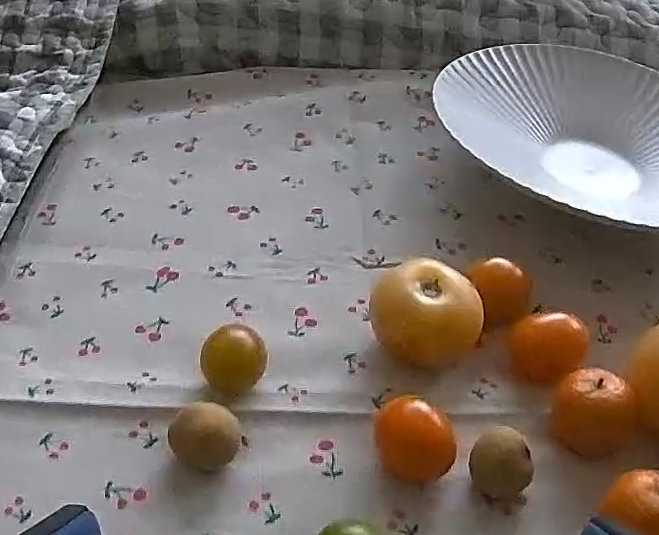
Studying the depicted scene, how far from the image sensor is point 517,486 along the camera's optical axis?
0.277m

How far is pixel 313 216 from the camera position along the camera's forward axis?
16.35 inches

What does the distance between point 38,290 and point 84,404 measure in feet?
0.274

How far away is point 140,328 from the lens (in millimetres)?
348

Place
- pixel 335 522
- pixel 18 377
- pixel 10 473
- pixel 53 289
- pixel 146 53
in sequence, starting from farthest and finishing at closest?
pixel 146 53
pixel 53 289
pixel 18 377
pixel 10 473
pixel 335 522

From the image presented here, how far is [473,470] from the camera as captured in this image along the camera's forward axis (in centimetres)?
28.1

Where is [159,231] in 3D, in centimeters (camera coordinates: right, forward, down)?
(-9.3, 40.2, -2.1)

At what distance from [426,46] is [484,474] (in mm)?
357

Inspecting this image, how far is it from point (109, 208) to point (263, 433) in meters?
0.180

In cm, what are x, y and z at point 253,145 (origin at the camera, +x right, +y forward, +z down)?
(-4.8, 46.6, -7.7)

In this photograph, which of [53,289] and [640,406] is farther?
[53,289]

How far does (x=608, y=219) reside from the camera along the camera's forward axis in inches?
14.03

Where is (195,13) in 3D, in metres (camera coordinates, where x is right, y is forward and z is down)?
(-0.096, 0.513, -0.185)

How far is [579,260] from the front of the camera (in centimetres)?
40.0

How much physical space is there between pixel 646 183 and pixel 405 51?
0.203 metres

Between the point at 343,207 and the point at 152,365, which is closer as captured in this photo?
the point at 152,365

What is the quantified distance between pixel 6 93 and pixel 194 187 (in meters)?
0.144

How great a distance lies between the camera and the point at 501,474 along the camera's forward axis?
0.276m

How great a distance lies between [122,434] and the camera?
300 mm

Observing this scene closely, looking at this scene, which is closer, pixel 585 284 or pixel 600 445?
pixel 600 445

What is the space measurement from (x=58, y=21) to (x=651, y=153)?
1.354ft

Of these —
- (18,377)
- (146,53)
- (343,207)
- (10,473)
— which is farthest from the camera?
(146,53)

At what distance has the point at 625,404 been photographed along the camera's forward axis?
0.292m
